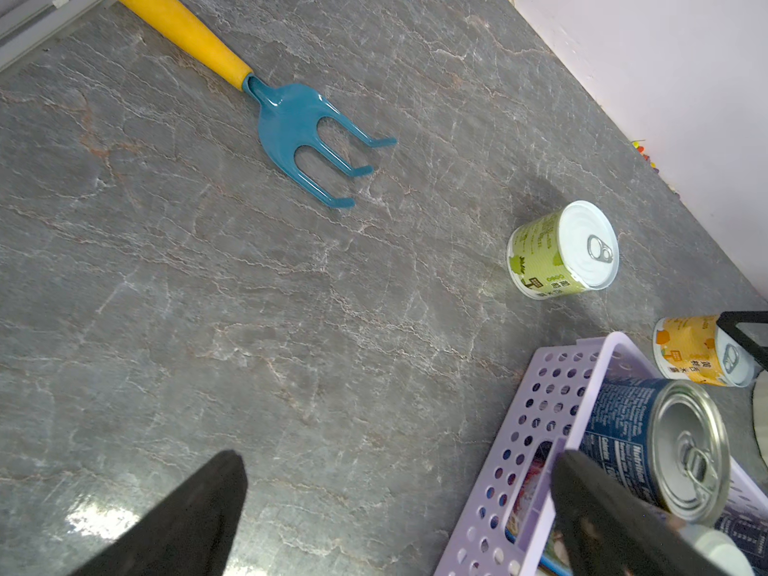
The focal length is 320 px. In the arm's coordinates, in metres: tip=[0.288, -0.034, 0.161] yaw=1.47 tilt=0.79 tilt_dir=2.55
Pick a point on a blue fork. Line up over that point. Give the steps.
Blue fork: at (296, 135)
Where the gripper would land: (302, 402)
Error right in the image ≈ -0.016 m
Error up in the image ≈ 0.186 m
Image right, in the arm's axes = (cos(yaw), sin(yaw)) = (cos(1.47), sin(1.47)) = (0.101, 0.995)
Image up, in the arm's axes = (-sin(yaw), cos(yaw)) = (-0.995, 0.101)
Move = error right × image right + error up × image up = -0.016 × (0.101, 0.995) + 0.186 × (-0.995, 0.101) = (-0.187, 0.003) m
Goal = tip + move = (0.288, -0.034) + (-0.187, 0.003) = (0.101, -0.031) m
Distance to move = √((-0.187)² + 0.003²) = 0.187 m
Lined up already (within 0.02 m)? 0.187 ≥ 0.02, so no
